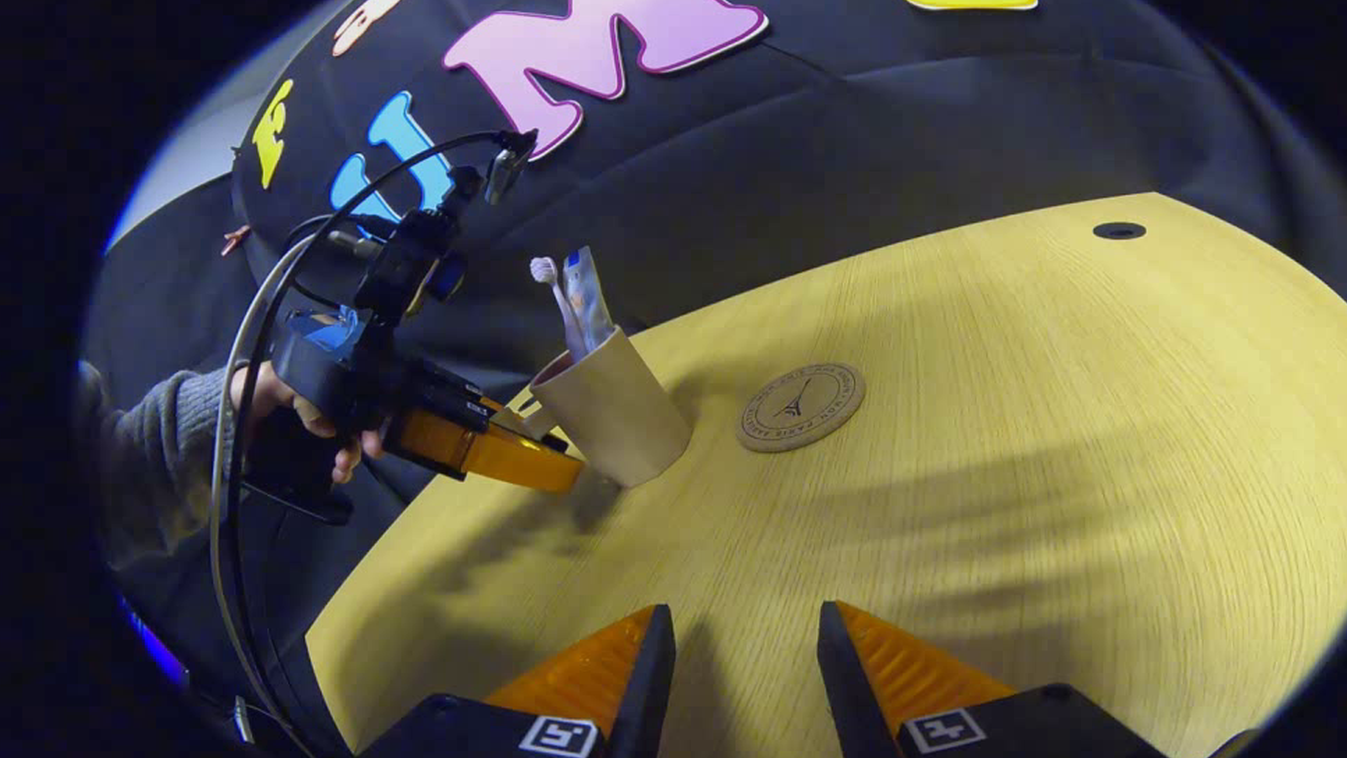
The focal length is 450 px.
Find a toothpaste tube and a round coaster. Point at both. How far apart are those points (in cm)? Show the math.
Toothpaste tube: at (577, 271), depth ~ 28.8 cm
Round coaster: at (807, 400), depth ~ 30.2 cm
Gap in the image plane ~ 19.2 cm
Depth gap = 30.2 - 28.8 = 1.4 cm
Total distance = sqrt(gap in the image plane**2 + depth gap**2) = sqrt(19.2**2 + 1.4**2) = 19.3 cm
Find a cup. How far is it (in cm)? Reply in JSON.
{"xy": [602, 396], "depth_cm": 29.1}
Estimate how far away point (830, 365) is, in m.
0.32
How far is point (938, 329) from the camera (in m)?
0.29
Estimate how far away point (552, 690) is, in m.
0.09
